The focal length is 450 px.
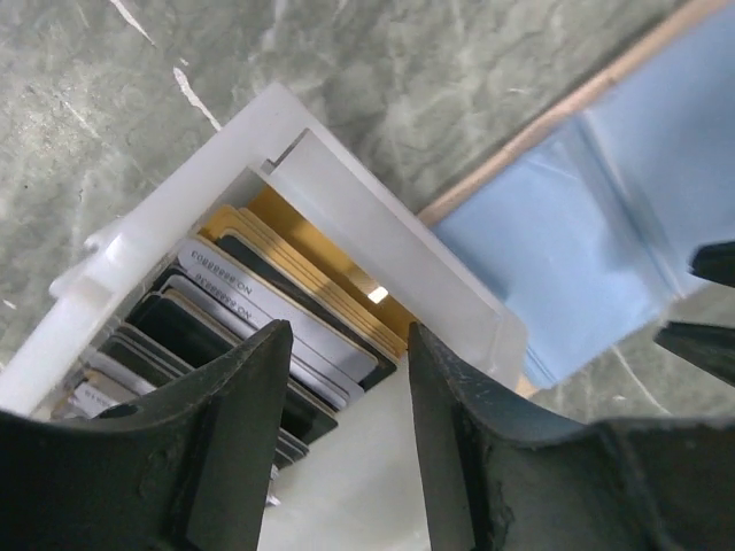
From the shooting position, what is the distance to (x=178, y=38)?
0.146 metres

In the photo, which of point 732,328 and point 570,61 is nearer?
point 732,328

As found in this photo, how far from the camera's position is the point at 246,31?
14.6 cm

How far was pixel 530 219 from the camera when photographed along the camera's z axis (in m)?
0.170

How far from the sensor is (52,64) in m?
0.145

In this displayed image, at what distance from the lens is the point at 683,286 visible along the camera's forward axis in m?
0.193

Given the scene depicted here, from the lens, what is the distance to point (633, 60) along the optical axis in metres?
0.160

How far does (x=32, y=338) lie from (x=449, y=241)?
0.130 m

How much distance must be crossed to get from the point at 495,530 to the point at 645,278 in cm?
15.9

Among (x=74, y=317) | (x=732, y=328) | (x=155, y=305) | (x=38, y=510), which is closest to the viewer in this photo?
(x=38, y=510)

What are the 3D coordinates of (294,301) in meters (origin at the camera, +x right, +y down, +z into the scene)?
(-0.027, 0.009, 0.168)

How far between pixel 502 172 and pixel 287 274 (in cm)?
8.7

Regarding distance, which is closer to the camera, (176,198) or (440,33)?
(176,198)

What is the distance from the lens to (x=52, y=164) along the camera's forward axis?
157mm

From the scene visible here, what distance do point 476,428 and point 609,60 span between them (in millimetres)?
153

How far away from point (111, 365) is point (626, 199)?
7.89 inches

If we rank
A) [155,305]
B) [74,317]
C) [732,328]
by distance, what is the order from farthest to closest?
[155,305], [732,328], [74,317]

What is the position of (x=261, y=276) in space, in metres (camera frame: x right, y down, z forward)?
(-0.038, -0.001, 0.163)

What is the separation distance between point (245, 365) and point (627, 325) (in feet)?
0.545

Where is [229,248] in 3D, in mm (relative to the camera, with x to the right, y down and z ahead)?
(-48, -10, 158)

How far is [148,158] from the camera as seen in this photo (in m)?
0.159

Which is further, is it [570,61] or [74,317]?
[570,61]

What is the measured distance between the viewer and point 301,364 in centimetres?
17.8
